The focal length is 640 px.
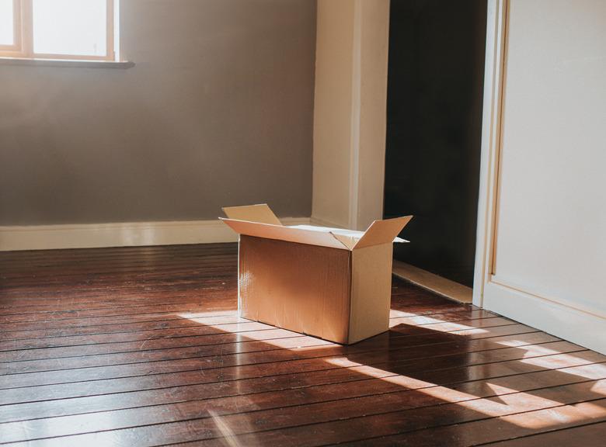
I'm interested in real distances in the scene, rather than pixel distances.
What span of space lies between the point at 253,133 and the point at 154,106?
1.95 ft

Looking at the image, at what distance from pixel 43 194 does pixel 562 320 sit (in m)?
2.65

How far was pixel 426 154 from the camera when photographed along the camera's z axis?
309cm

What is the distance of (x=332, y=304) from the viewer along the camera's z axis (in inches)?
74.3

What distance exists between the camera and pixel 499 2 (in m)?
2.25

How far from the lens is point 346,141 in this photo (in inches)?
136

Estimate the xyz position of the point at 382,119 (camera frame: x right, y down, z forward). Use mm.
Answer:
(415, -541, 3320)

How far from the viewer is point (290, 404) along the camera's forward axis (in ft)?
4.77

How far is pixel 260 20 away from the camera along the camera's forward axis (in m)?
3.71

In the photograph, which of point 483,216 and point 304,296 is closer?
point 304,296

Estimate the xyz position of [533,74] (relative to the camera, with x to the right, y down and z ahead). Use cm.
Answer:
(76, -49, 211)

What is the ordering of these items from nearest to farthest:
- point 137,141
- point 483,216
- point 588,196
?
point 588,196, point 483,216, point 137,141

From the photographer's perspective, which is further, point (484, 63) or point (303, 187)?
point (303, 187)

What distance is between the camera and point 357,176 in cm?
331

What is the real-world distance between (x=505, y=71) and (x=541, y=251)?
2.13ft

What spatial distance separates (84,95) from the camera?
11.2ft

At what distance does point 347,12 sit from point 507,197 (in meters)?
1.63

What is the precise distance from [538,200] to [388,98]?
1.44 metres

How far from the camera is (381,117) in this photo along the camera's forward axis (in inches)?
131

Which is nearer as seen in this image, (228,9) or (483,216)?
(483,216)

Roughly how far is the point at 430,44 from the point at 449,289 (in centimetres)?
118

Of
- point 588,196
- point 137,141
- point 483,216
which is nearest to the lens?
point 588,196

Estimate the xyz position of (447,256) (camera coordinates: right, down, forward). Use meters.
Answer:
(0.67, 0.15, 2.96)
